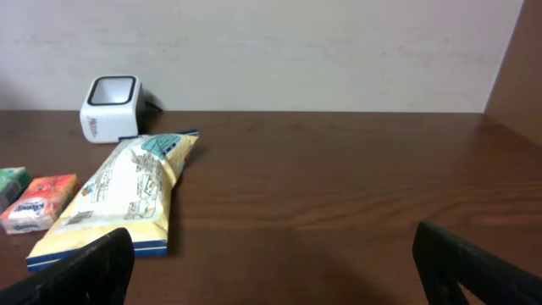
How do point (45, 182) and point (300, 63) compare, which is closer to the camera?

Point (45, 182).

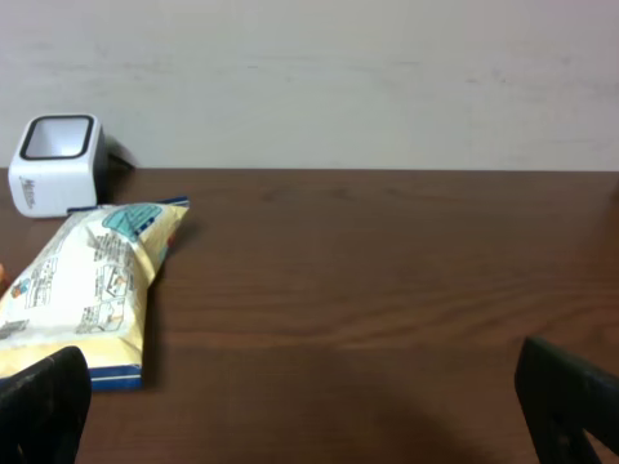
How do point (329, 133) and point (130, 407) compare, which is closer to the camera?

Point (130, 407).

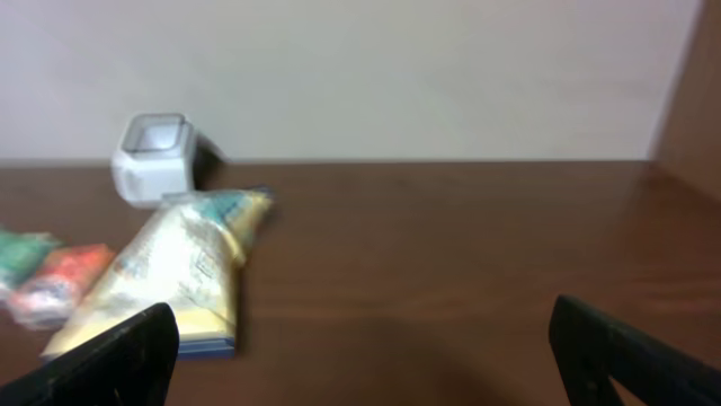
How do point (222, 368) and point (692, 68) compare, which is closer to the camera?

Point (222, 368).

